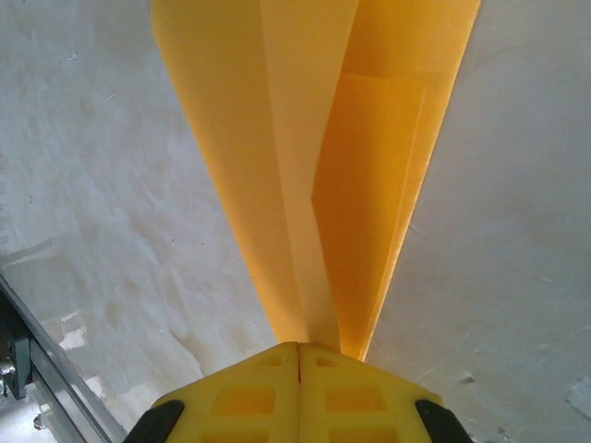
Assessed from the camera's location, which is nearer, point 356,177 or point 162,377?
point 356,177

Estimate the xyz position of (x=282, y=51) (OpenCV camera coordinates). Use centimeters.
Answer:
(-0.3, -4.2, 8.7)

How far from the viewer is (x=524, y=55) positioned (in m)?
0.059

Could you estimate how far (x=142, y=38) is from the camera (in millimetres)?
121

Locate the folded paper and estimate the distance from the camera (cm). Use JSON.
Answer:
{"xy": [323, 165], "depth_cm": 8.6}

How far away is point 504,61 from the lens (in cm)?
6.1

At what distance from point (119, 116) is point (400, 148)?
0.113m

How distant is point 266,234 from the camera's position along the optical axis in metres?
0.100

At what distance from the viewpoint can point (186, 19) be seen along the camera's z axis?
106 millimetres

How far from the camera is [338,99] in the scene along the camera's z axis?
0.266 feet

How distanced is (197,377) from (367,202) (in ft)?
0.323

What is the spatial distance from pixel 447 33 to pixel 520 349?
0.060 meters

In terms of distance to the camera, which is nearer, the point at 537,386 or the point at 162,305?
the point at 537,386

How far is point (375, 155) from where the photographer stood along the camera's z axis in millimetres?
78

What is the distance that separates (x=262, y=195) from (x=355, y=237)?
0.094 feet

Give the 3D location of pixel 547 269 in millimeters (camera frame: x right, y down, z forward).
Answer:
(44, 8, 63)

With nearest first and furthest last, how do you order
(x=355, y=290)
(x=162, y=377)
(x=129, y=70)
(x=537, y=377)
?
1. (x=537, y=377)
2. (x=355, y=290)
3. (x=129, y=70)
4. (x=162, y=377)

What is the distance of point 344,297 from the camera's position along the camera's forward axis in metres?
0.089
